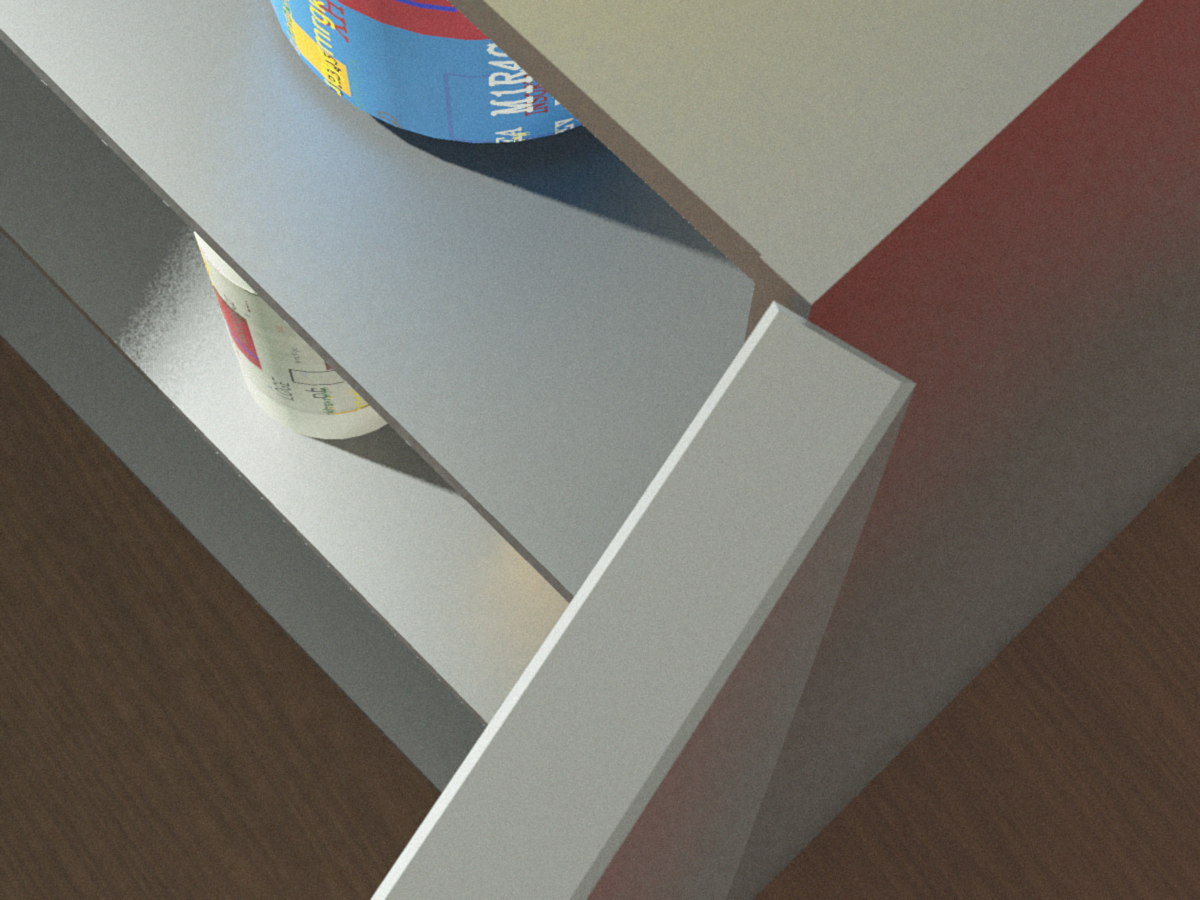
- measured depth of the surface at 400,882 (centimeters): 18.2
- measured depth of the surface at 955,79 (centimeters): 20.7
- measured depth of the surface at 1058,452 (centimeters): 41.7
